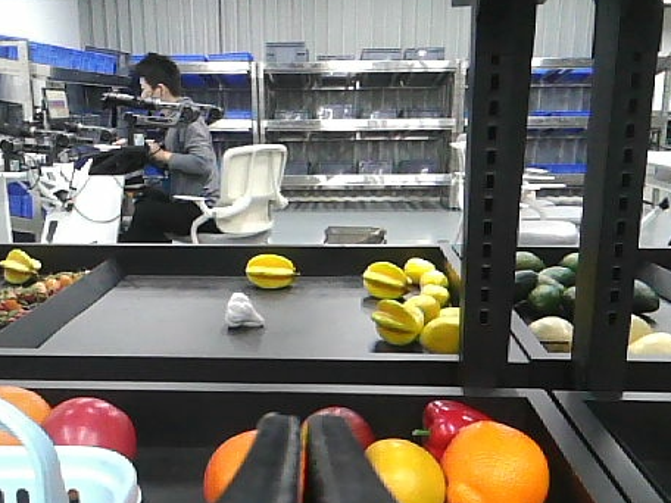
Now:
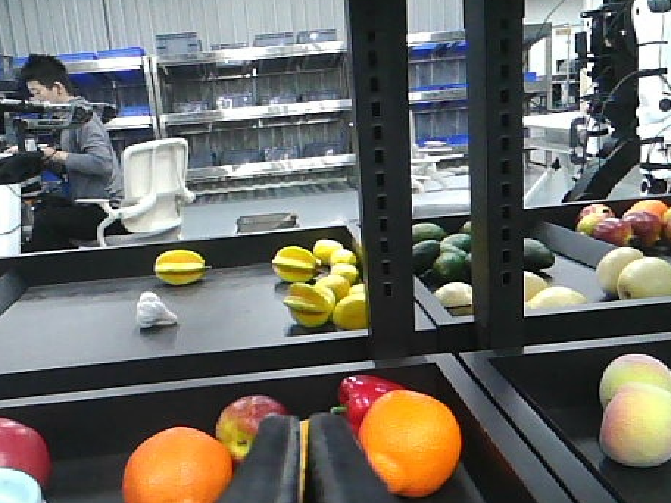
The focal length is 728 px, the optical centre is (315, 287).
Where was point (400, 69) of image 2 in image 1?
[522, 95]
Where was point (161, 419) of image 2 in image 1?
[244, 420]
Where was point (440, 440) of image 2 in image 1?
[528, 478]
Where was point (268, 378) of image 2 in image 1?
[352, 392]
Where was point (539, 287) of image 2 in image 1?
[643, 331]
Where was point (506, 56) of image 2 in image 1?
[636, 90]
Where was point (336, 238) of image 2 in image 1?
[428, 259]
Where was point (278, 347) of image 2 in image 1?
[363, 362]
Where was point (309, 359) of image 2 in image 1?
[394, 378]
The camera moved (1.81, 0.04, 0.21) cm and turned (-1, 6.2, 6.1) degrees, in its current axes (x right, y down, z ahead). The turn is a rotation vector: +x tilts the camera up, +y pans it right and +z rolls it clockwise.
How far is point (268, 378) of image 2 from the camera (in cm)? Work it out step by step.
In image 1: (352, 392)
Lens distortion: small
Corrected for the turn = (352, 392) rotated by (1, -6.2, -6.1) degrees = (284, 379)
Shift in x = 284 - 268 = 16 px
Pixels from centre = 284 - 315 = -31 px
Depth = (focal length * move right - pixels from centre * move ahead) / shift = (728 * 1.81 - (-31) * 0.21) / 16 = (1317.68 - (-6.51)) / 16 = 1324.19 / 16 = 82.8 cm
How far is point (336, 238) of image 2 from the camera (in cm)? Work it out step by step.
In image 1: (428, 259)
Lens distortion: small
Corrected for the turn = (428, 259) rotated by (1, -6.2, -6.1) degrees = (344, 239)
Shift in x = 344 - 336 = 8 px, too small to triangulate
Depth ≈ 161.5 cm
